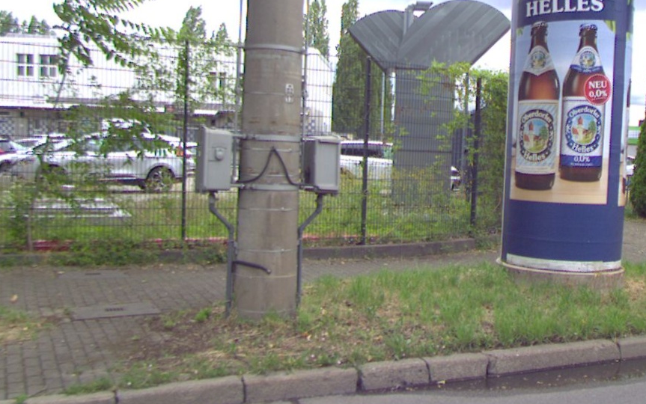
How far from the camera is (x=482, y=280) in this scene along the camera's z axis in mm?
7860

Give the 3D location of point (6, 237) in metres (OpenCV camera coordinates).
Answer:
(-3.73, 0.40, 9.24)

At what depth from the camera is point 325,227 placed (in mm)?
10602

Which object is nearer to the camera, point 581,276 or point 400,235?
point 581,276

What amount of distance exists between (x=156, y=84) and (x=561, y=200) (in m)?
4.99

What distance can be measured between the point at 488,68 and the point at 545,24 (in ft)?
14.4

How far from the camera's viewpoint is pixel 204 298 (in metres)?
7.38

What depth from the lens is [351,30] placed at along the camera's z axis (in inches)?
607

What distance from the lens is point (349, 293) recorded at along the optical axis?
6983 mm

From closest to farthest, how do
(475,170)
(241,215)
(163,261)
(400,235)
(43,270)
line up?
1. (241,215)
2. (43,270)
3. (163,261)
4. (400,235)
5. (475,170)

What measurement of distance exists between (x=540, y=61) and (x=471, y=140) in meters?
3.89

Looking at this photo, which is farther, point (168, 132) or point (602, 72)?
point (168, 132)

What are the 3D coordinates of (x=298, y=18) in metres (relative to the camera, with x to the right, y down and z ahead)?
(-0.19, -1.48, 6.26)

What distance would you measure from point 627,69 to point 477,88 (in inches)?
161

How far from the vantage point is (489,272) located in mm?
7924

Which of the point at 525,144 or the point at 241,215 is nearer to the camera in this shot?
the point at 241,215

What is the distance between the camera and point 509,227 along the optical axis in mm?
8172

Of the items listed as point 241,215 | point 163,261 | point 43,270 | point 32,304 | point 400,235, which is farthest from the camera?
point 400,235

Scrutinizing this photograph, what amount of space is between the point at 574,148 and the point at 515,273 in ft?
4.75

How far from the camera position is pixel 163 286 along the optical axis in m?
7.87

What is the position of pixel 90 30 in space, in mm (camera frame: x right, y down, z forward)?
(-2722, -1955, 9050)

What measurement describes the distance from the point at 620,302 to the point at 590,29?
2.75 metres

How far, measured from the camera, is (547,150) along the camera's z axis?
7.74m
